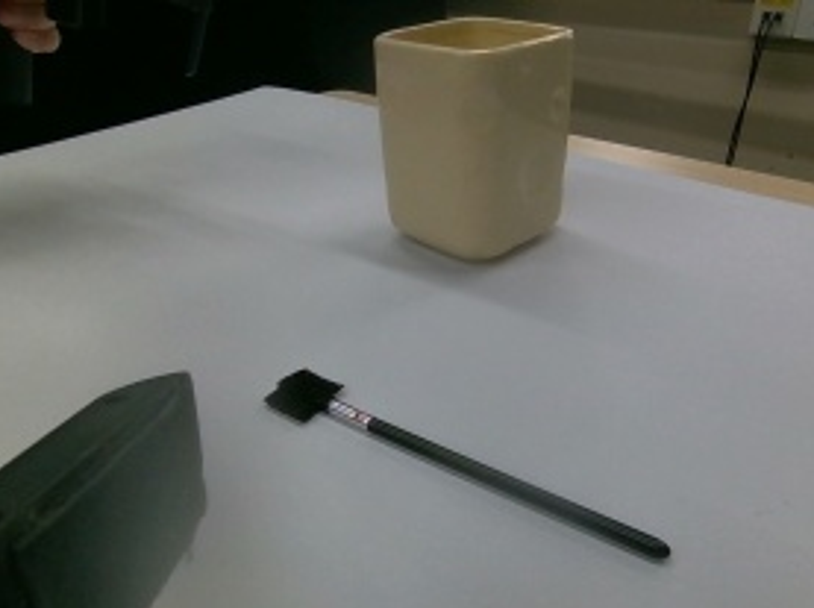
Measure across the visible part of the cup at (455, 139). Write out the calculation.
Physical size ~ 9.8 cm
Opposite edges: (383, 139), (565, 139)
Apparent size = 565 - 383 = 182 px
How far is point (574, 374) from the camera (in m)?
0.274
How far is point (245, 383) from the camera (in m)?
0.274
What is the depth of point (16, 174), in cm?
49.9
